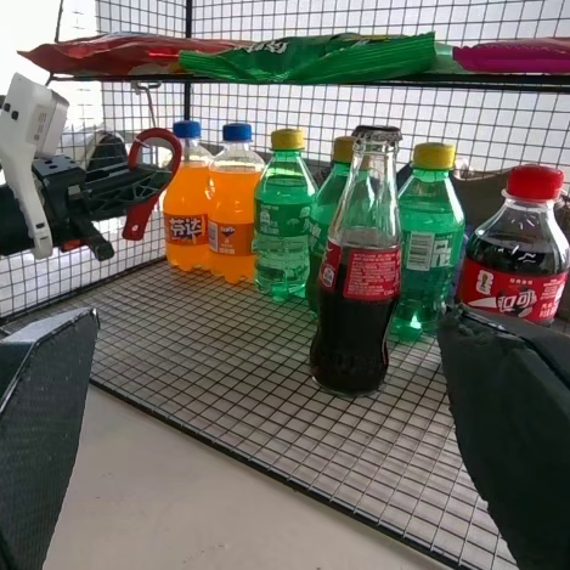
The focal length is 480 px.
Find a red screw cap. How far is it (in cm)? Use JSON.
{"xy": [535, 182], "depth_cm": 28.8}
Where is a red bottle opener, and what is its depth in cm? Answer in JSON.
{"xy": [137, 220], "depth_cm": 38.0}
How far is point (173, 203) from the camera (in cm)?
51.2
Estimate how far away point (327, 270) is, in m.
0.311
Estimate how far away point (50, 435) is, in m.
0.076
